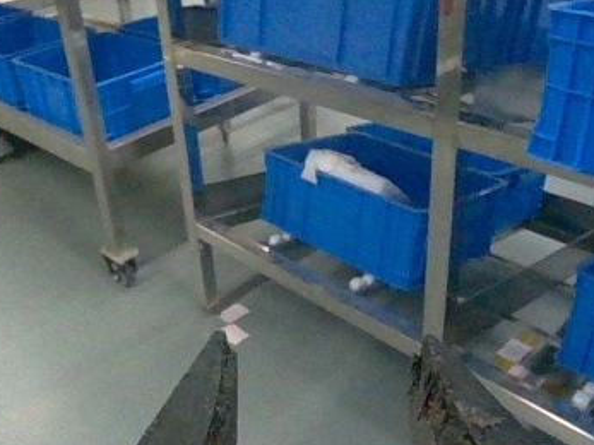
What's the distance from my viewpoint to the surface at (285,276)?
roughly 138.8 cm
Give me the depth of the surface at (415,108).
roughly 100.9 cm
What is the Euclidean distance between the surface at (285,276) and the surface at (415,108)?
roughly 50.9 cm
